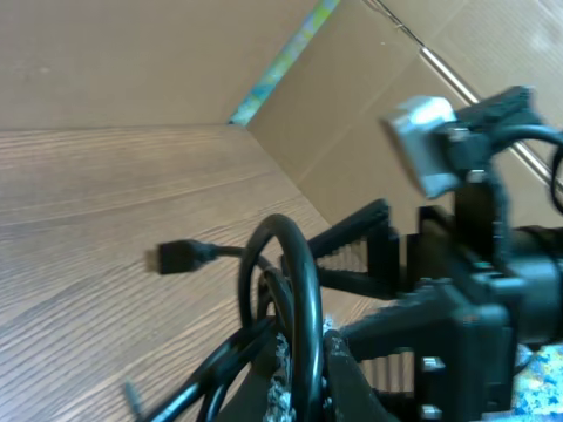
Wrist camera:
> Check whether pixel (119, 34) lies at a greater depth than pixel (379, 281).
a. No
b. Yes
b. Yes
> Please compute the straight-line distance between pixel (379, 281) and pixel (252, 52).
a. 0.345 meters
b. 0.703 meters
c. 0.492 meters
b. 0.703 meters
> Figure out whether pixel (104, 270) or pixel (207, 88) is nearer the camera.
a. pixel (104, 270)
b. pixel (207, 88)
a. pixel (104, 270)
> Report the depth value at pixel (135, 263).
a. 0.275 meters
b. 0.553 meters
b. 0.553 meters
> Estimate, in the real 3D scene, the distance from pixel (104, 270) to pixel (119, 34).
a. 0.183 meters
b. 0.337 meters
c. 0.099 meters
b. 0.337 meters
> I want the one farther from the camera, pixel (252, 52) or pixel (51, 283).
a. pixel (51, 283)
b. pixel (252, 52)
b. pixel (252, 52)
> Distance of pixel (135, 263) relative to pixel (51, 283)?
a. 0.219 meters
b. 0.108 meters
c. 0.026 meters
d. 0.053 meters
b. 0.108 meters
